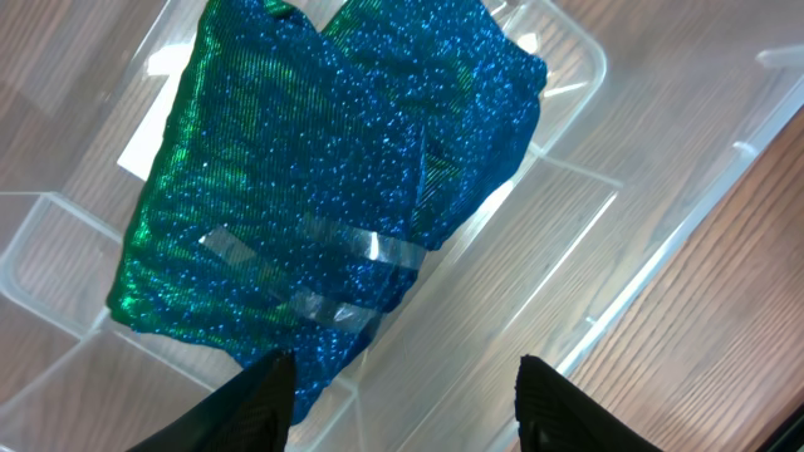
Measured at the fingertips, my distance to the container near 673,93 is 27.5 cm.
Measured against the claw, the sparkly garment near 349,129 lies left.
